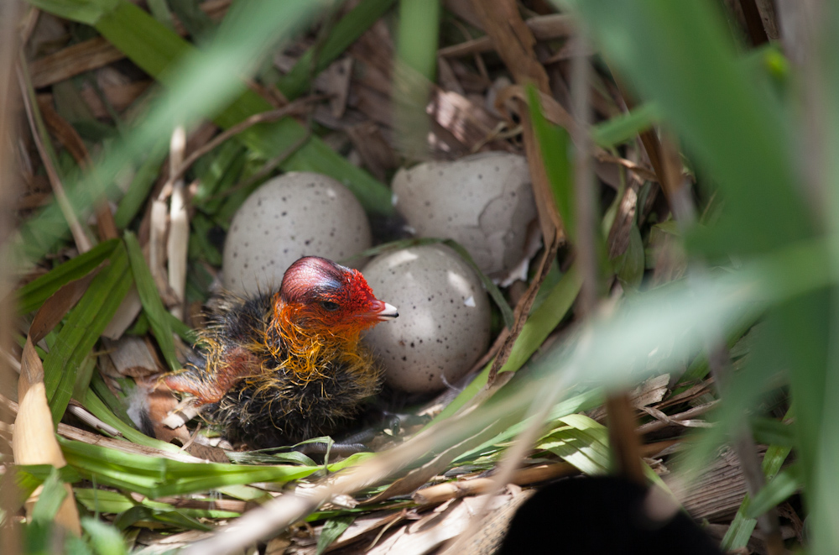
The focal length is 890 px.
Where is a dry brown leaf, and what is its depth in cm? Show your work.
Pixel: (39, 435)
Edge pixels: (27, 337), (65, 529)
Apparent size = √((65 - 27)² + (529 - 337)²) = 196 px
Real size ≈ 4.7 cm
Depth = focal length × real size / apparent size = 890 × 4.7 / 196 = 21.3 cm
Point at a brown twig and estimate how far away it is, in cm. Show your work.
Pixel: (48, 162)
Edge pixels: (21, 53), (83, 251)
Apparent size = √((83 - 21)² + (251 - 53)²) = 207 px
Real size ≈ 6.8 cm
Depth = focal length × real size / apparent size = 890 × 6.8 / 207 = 29.2 cm
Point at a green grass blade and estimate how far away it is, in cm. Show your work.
Pixel: (174, 470)
Edge pixels: (69, 463), (368, 455)
Apparent size = √((368 - 69)² + (463 - 455)²) = 299 px
Real size ≈ 7.4 cm
Depth = focal length × real size / apparent size = 890 × 7.4 / 299 = 22.0 cm
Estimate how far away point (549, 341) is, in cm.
27.8
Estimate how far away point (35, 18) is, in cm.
30.9
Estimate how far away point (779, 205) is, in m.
0.15
